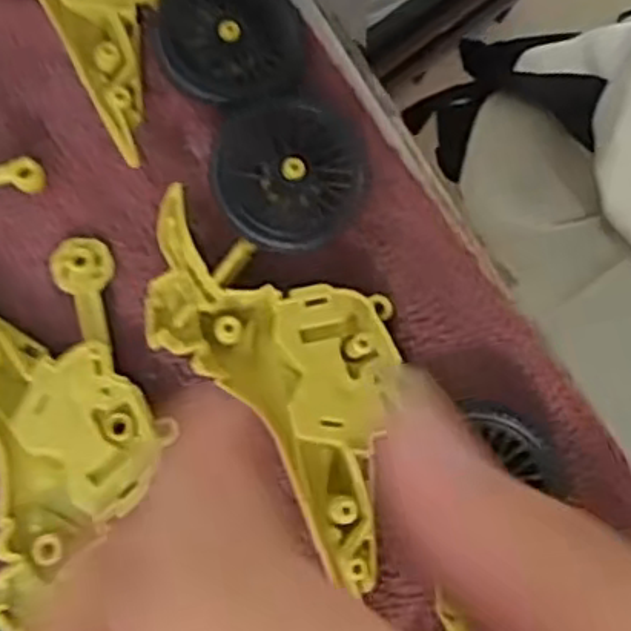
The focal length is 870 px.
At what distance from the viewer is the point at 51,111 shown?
21.6 cm

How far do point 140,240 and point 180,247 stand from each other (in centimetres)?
1.8

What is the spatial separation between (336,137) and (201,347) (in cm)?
6.1

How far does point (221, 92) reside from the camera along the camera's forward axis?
0.688ft

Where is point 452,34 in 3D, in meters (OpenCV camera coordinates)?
(0.141, -0.296, 0.916)

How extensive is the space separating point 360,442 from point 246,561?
0.123 metres

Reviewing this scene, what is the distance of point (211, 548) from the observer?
0.083 metres

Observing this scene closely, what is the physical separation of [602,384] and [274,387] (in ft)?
0.515

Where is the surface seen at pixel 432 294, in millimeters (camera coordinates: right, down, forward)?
(28, -6, 216)

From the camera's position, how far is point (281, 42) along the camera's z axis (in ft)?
0.722

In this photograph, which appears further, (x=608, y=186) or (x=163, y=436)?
(x=608, y=186)

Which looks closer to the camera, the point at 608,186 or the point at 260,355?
the point at 260,355

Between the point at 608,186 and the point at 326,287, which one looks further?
the point at 608,186

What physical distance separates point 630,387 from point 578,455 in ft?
0.370

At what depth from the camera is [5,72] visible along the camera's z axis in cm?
21.5

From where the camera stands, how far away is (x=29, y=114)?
0.706 feet

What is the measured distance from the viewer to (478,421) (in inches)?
8.12

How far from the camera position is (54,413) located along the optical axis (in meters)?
0.197

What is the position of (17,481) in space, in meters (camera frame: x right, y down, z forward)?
(-0.068, 0.038, 0.196)

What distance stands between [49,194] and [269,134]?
2.26 inches

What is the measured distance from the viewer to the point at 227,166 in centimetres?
20.5
